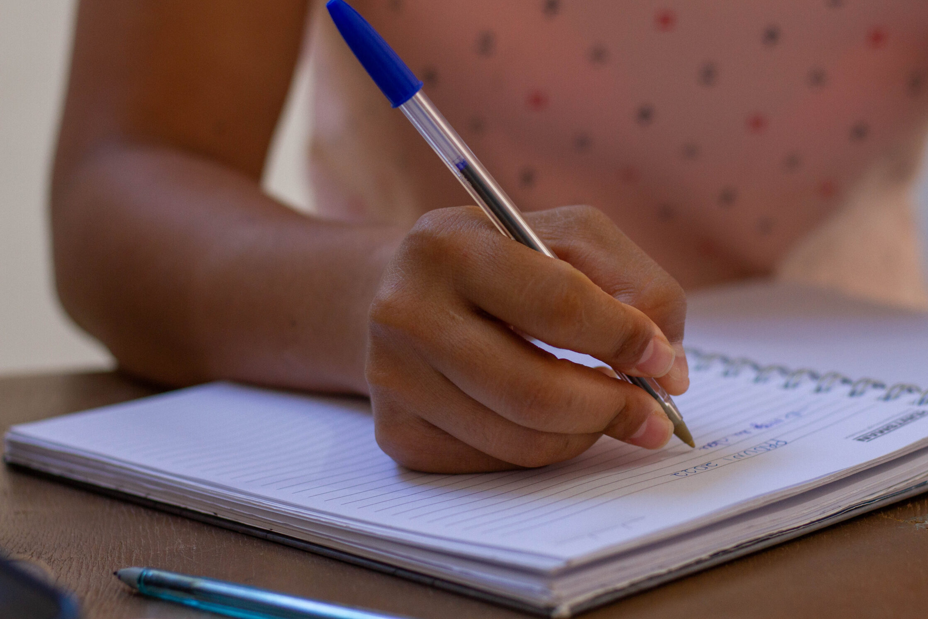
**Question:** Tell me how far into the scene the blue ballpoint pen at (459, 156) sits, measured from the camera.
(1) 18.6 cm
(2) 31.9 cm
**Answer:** (2) 31.9 cm

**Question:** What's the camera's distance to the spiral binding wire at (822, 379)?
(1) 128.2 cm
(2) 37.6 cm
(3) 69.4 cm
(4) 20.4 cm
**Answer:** (2) 37.6 cm

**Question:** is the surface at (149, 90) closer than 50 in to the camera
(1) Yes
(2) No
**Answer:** (1) Yes

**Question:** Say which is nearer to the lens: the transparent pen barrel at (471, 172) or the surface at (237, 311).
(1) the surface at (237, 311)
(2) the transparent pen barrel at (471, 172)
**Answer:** (2) the transparent pen barrel at (471, 172)

